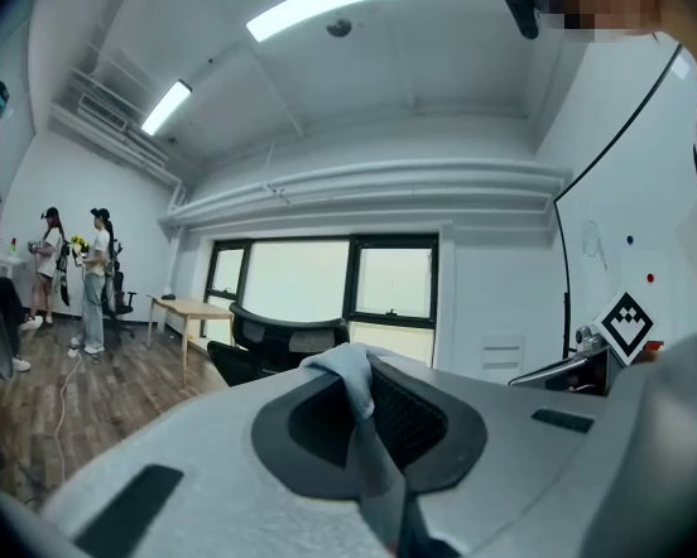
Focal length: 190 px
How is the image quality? The view has strong wide-angle distortion and is somewhat soft, with a pixelated patch at the top right.
Which of point (342, 231) or the chair seen at (270, 345) is the shorter distance from the camera? the chair seen at (270, 345)
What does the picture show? A wide-angle view of a white room with a large grey surface up close, a black chair and a wooden table by the windows, and two people in caps standing on the left.
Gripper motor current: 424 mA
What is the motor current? 424 mA
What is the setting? It is an indoor room with white walls, a wood-look floor and exposed pipes near the ceiling.
